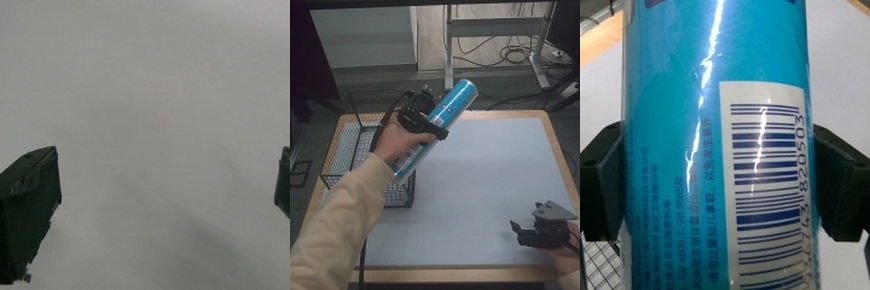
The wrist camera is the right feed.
From the camera, how far is the can at pixel (712,145)?
about 69 millimetres
What distance is pixel (659,107) from the camera at?
about 72 millimetres
Is pixel (704,232) more distant from the camera than 130 millimetres?
no
Let me know the depth of pixel (688,65).
about 71 millimetres
Measure the can at pixel (712,145) to pixel (674,111), straight line.
about 14 millimetres
What's the depth to pixel (674,111)?
about 70 millimetres
Pixel (851,219) — depth?
about 85 millimetres
